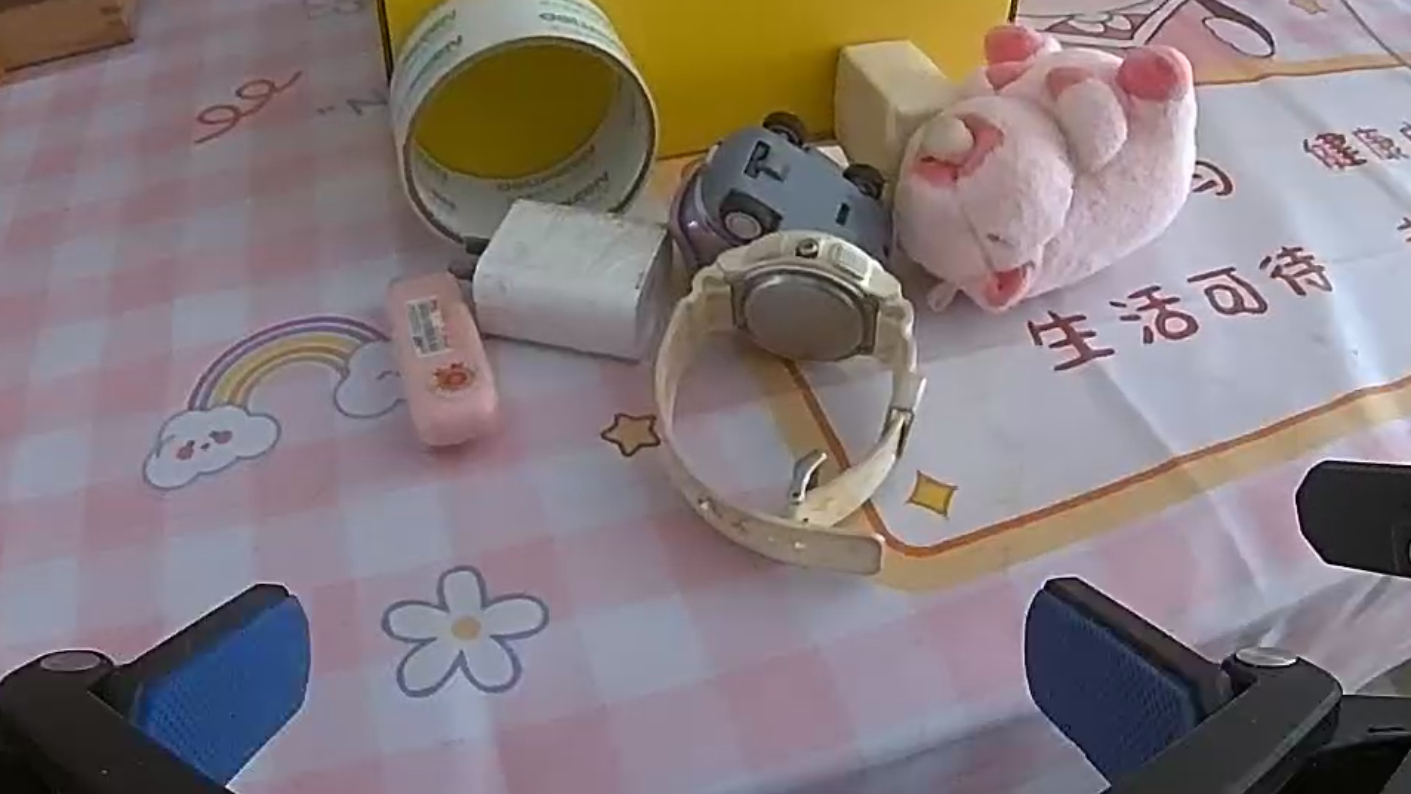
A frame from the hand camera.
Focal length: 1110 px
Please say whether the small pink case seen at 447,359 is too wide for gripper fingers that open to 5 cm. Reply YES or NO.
NO

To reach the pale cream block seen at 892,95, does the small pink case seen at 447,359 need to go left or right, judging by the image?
right

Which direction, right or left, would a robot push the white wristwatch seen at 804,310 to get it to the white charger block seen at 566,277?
left

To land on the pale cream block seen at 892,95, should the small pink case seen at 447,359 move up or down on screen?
up

